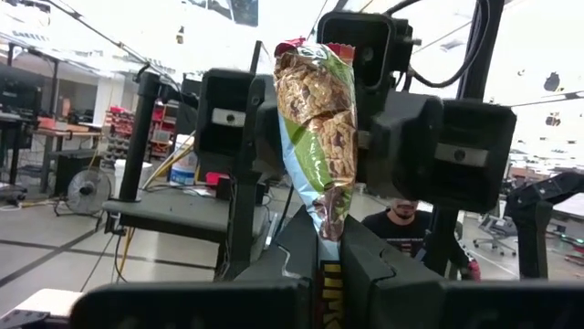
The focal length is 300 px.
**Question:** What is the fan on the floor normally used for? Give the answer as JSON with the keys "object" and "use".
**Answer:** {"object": "fan", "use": "moving air to cool people or a room"}

**Question:** What's the distance to the point at column 80, row 112 from the camera position? Give it in meters. Digits only.
**Answer:** 4.14

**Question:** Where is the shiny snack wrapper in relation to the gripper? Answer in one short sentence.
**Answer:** The wrapper is held upright between the gripper's jaws.

**Question:** Ranking the point at column 105, row 51 and the bar seen at column 320, row 228 by distance from the camera, which comes out farther?
**Answer:** point at column 105, row 51

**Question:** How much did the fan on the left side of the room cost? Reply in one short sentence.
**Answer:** The photo can't show how much the fan cost.

